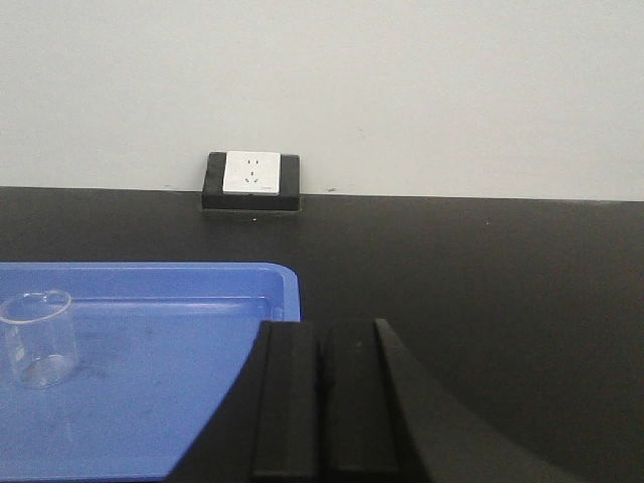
The scene depth at the spot at pixel [334, 50] is 77.3 cm.
The distance between the lens and the spot at pixel [513, 423] is 37.1 cm.
The range from the camera to the blue tray at pixel [160, 272] is 49.9 cm.
The spot at pixel [200, 232] is at a depth of 67.5 cm.
